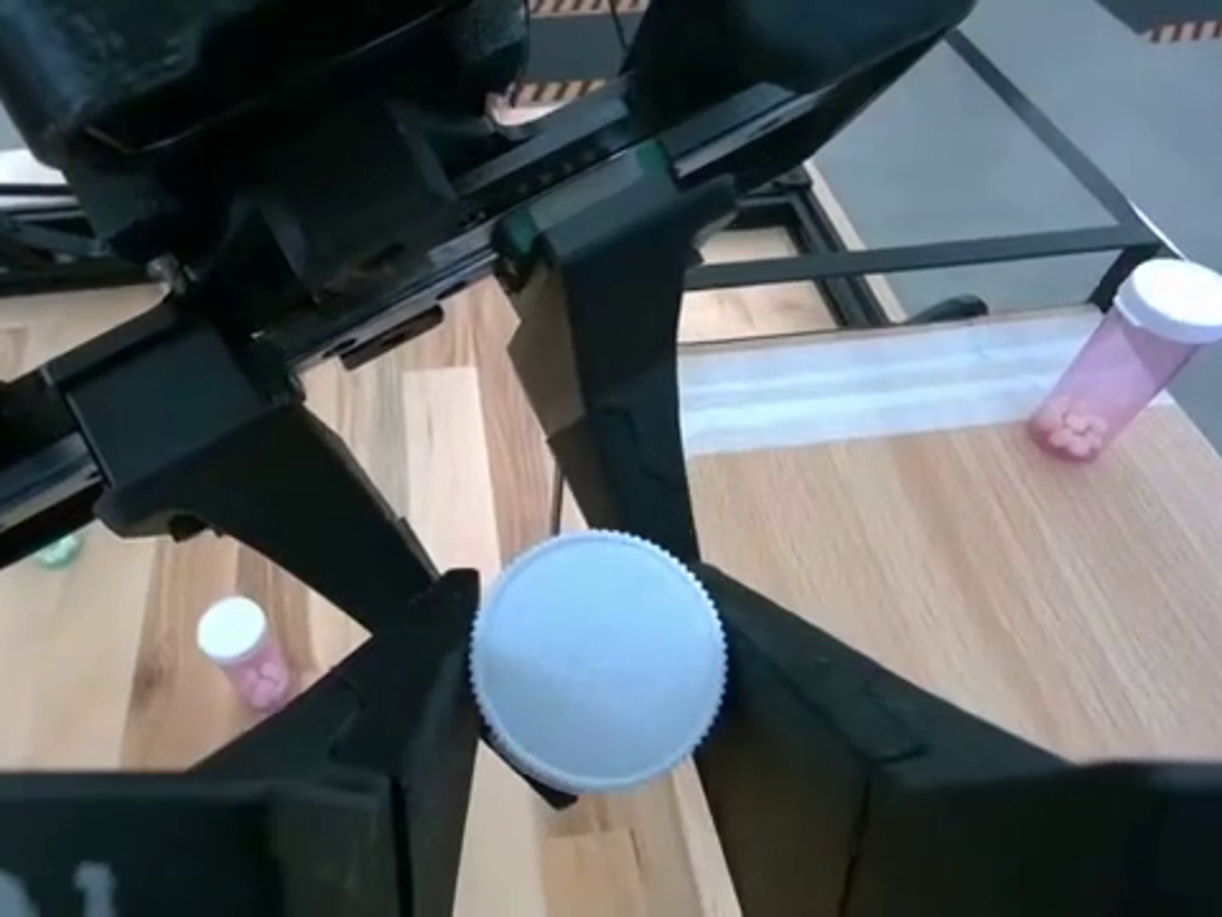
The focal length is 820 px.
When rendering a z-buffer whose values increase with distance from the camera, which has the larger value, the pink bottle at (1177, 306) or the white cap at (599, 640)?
the pink bottle

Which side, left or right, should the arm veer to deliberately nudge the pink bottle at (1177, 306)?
right

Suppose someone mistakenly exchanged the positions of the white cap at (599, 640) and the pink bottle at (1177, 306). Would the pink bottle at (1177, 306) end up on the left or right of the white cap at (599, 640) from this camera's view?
left

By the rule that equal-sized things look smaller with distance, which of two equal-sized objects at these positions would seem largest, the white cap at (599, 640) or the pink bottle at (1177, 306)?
the white cap

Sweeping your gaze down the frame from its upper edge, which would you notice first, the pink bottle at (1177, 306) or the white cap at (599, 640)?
the pink bottle

